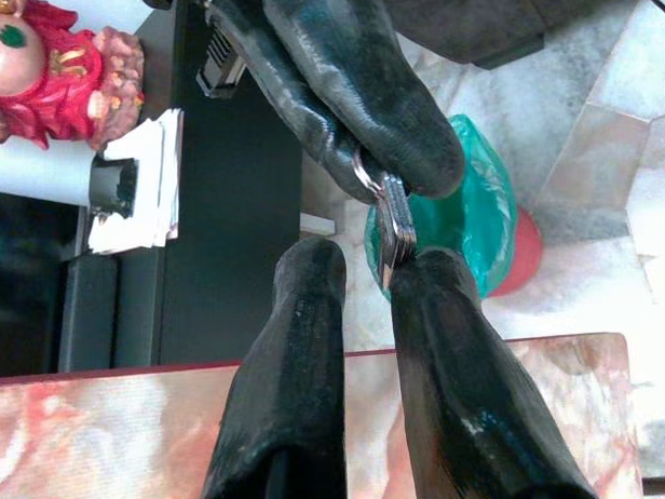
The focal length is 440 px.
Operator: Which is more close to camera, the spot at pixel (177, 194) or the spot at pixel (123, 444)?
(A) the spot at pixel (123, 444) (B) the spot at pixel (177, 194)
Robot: A
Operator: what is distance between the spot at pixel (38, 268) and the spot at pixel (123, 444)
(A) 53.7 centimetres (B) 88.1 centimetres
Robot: B
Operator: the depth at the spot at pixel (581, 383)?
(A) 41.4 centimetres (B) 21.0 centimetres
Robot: A
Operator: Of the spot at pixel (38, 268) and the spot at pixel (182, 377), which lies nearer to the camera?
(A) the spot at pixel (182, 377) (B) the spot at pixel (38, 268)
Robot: A
